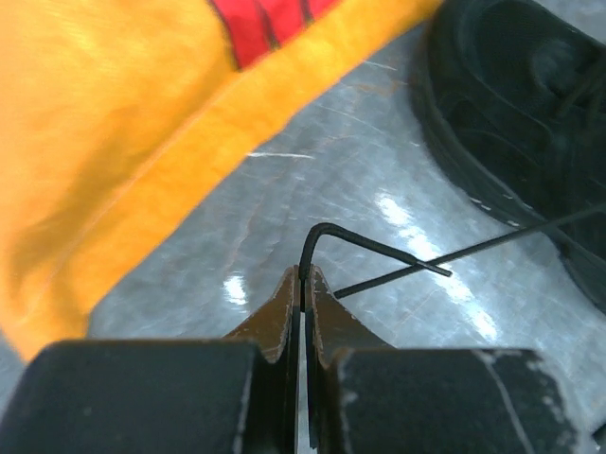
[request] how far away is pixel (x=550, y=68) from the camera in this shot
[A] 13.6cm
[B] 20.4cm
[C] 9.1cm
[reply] B
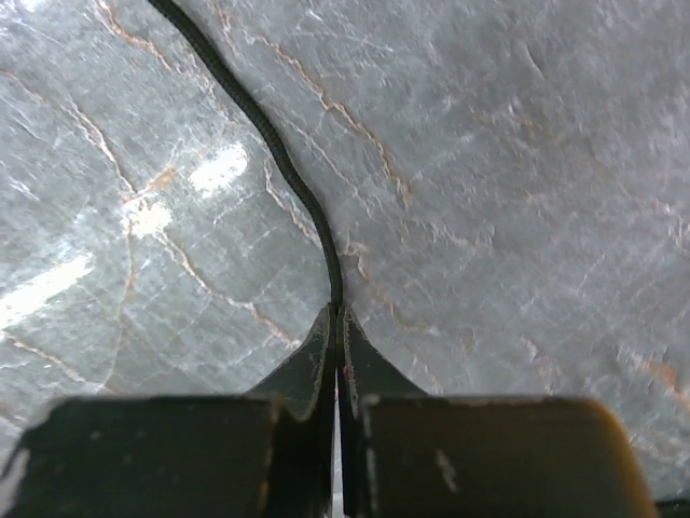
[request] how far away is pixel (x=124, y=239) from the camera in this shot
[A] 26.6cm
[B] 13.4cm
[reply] B
